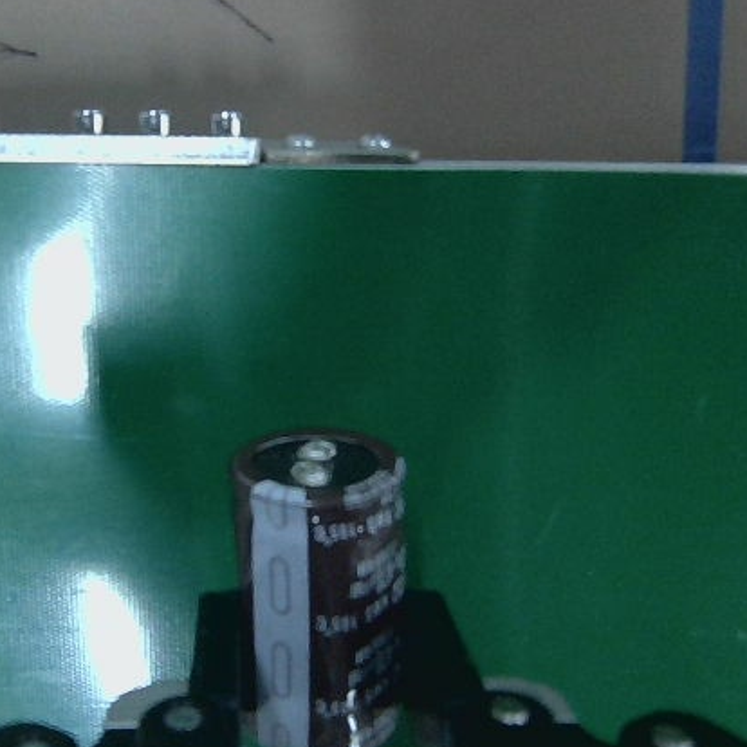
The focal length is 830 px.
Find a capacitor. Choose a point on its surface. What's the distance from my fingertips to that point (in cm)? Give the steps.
Where the fingertips would meet: at (318, 643), depth ≈ 16.0 cm
Capacitor: at (318, 489), depth ≈ 13.5 cm
Ahead = object depth - fingertip depth = 13.5 - 16.0 = -2.5 cm
Right of the fingertips ≈ -0.2 cm
Down from the fingertips ≈ -3.4 cm
Straight-line distance = √(ahead² + right² + down²) = √((-2.5)² + (-0.2)² + (-3.4)²) = 4.2 cm
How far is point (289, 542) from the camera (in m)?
0.136
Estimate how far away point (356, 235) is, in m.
0.176
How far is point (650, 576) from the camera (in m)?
0.195
